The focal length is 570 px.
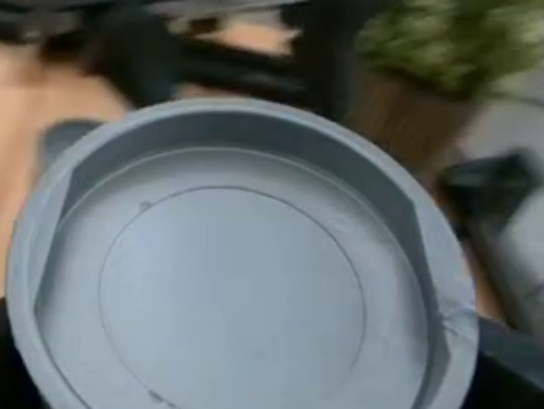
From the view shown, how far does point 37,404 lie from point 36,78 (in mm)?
483

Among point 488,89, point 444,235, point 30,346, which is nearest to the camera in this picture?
point 30,346

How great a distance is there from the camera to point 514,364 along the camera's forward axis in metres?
0.078

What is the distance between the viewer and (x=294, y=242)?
0.093 metres

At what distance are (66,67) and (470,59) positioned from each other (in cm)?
35.3

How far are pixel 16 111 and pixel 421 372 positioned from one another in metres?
0.462

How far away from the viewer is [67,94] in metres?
0.504

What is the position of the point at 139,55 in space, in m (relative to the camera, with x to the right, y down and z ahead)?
(-0.055, -0.061, 0.229)

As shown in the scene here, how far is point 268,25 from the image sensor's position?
732mm

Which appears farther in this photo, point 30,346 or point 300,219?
point 300,219

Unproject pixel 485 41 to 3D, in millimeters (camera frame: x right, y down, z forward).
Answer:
(147, -115, 438)

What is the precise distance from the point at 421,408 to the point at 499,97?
436 millimetres

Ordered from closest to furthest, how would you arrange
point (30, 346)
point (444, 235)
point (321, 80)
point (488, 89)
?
point (30, 346)
point (444, 235)
point (321, 80)
point (488, 89)

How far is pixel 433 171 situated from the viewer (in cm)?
53.6

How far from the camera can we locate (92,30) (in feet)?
0.727

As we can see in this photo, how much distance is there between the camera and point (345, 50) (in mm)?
280

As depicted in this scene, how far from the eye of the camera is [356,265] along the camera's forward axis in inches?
3.63

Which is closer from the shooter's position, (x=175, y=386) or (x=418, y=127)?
(x=175, y=386)

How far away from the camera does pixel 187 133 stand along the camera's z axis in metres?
0.098

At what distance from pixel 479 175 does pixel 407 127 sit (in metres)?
0.121

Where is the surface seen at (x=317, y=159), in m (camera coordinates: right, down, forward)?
(0.007, -0.008, 0.100)

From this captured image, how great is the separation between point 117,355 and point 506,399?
1.99 inches
